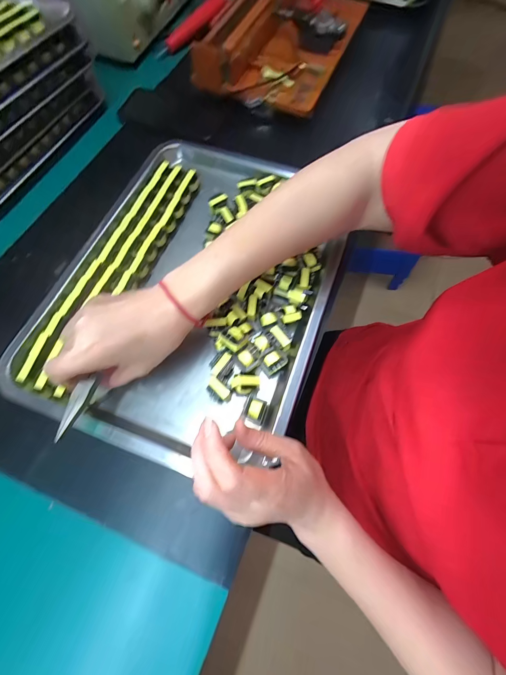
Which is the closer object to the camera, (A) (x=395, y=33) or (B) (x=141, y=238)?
(B) (x=141, y=238)

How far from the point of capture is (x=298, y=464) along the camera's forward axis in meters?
0.23

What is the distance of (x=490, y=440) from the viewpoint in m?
0.21

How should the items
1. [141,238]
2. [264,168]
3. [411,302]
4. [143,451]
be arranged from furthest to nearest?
[411,302]
[264,168]
[141,238]
[143,451]

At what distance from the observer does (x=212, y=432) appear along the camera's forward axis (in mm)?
197

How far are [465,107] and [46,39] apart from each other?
486mm

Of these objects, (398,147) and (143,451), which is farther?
(143,451)

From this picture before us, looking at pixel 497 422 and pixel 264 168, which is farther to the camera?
pixel 264 168

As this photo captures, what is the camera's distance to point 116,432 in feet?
0.88

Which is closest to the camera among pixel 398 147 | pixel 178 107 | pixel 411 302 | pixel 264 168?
pixel 398 147

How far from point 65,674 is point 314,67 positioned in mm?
1109

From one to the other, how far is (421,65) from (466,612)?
0.91 meters

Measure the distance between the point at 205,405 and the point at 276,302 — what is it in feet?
0.49

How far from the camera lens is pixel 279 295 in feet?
1.11

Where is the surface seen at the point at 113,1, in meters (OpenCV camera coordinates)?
(-0.208, -0.501, 0.428)

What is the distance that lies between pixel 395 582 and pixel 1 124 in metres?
0.66

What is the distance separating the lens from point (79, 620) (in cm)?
58.1

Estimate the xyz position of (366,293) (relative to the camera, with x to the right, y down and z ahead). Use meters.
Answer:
(0.451, -0.176, 1.142)

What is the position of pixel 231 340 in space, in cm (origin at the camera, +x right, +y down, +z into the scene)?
(-2.2, 0.3, 28.7)

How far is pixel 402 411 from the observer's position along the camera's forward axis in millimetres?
289

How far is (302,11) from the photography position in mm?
454

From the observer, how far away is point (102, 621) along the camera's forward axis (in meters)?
0.60

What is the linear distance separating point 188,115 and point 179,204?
21.8 cm
